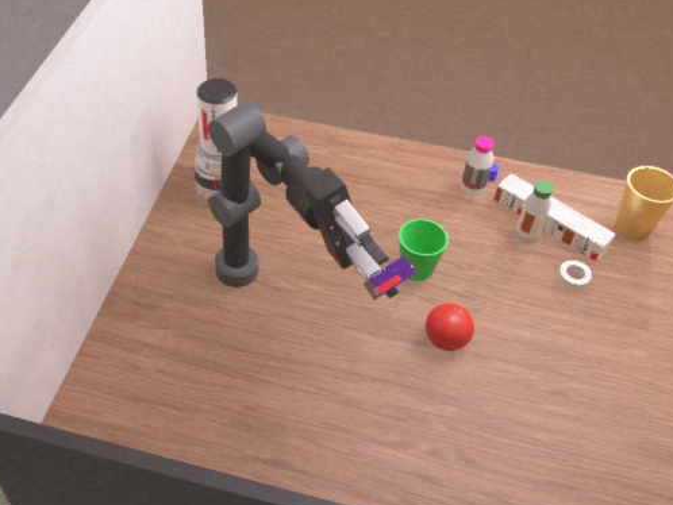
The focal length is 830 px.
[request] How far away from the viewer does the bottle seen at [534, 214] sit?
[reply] 4.6 ft
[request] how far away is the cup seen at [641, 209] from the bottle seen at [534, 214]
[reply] 0.6 ft
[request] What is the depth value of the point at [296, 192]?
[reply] 3.8 ft
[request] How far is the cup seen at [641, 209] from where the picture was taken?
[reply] 4.7 ft
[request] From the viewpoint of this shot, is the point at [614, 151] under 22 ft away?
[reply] yep
